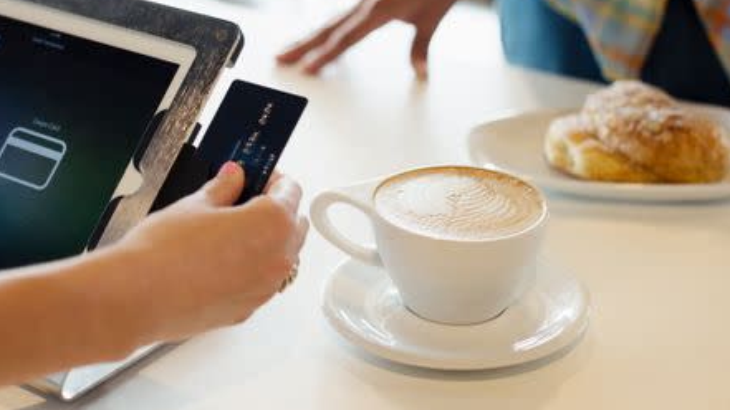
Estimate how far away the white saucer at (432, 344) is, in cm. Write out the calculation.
Endpoints: (324, 312), (587, 316)
Real size ≈ 17.6 cm
Size in pixels = √((587 - 324)² + (316 - 312)²) = 263 px
Focal length ≈ 1200 px
Depth = focal length × real size / size in pixels = 1200 × 17.6 / 263 = 80.3 cm
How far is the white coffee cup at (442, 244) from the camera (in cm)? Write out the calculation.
Endpoints: (309, 214), (547, 214)
Real size ≈ 15.8 cm
Size in pixels = 547 - 309 = 238 px
Depth = focal length × real size / size in pixels = 1200 × 15.8 / 238 = 79.7 cm
